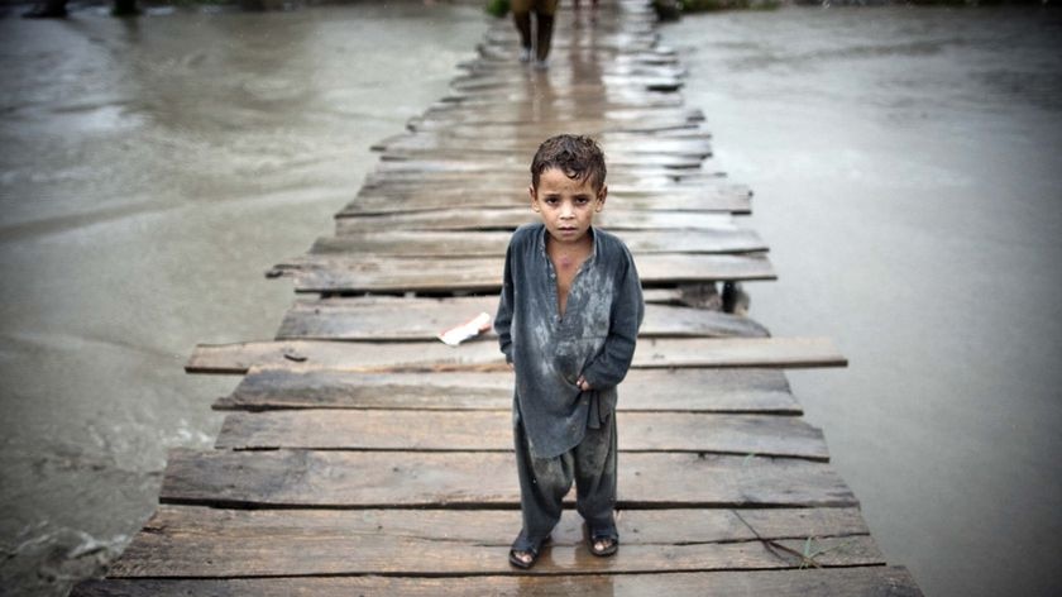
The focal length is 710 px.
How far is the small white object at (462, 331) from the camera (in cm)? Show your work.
Endpoints: (441, 342), (492, 316)
Actual size: about 18.6 cm
Apparent size = sqrt((492 - 441)^2 + (342 - 316)^2) = 57 px
Distance = focal length * actual size / apparent size = 710 * 18.6 / 57 = 231.7 cm
